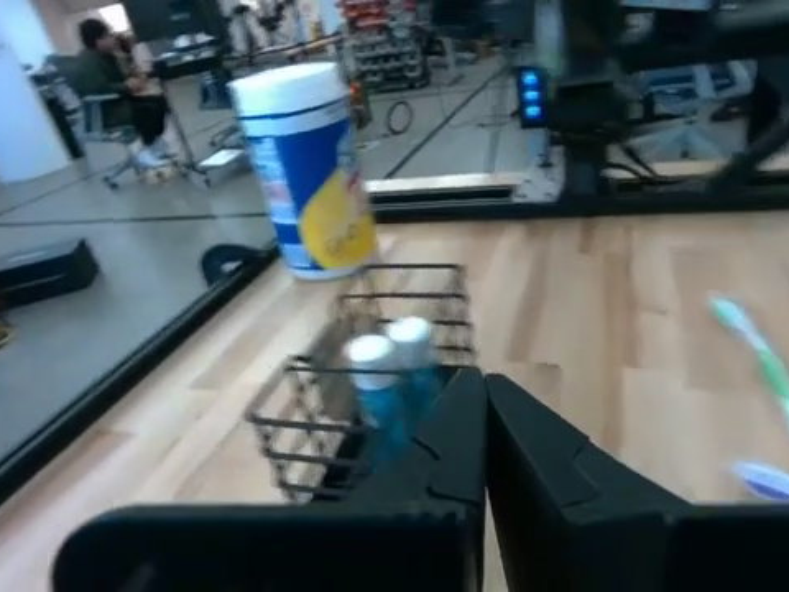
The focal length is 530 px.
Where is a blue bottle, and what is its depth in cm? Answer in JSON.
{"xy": [369, 351], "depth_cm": 28.4}
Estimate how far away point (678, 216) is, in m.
0.588
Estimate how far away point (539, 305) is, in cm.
48.4
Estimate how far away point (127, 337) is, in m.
2.359
